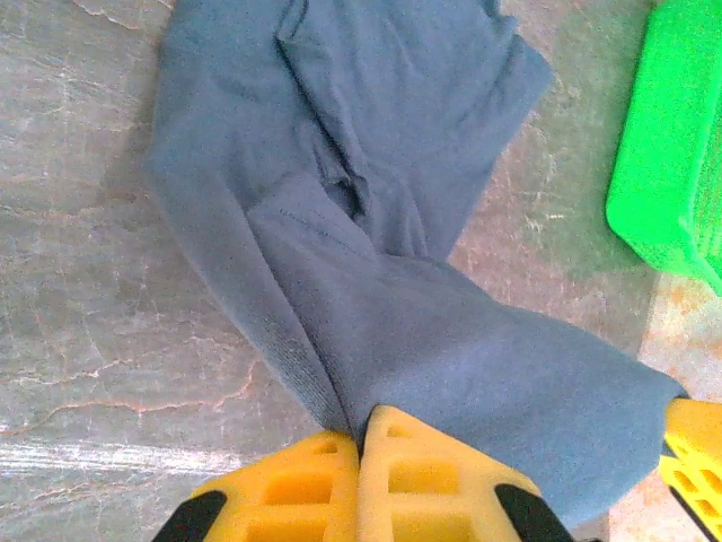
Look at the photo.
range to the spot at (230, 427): 26.0 centimeters.
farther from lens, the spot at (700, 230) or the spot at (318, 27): The spot at (700, 230).
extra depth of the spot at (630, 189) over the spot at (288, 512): 44.0 centimeters.
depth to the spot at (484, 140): 34.5 centimeters.
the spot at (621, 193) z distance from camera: 50.9 centimeters.
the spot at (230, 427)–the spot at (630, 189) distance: 49.1 centimeters.
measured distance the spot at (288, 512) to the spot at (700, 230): 76.1 centimeters.
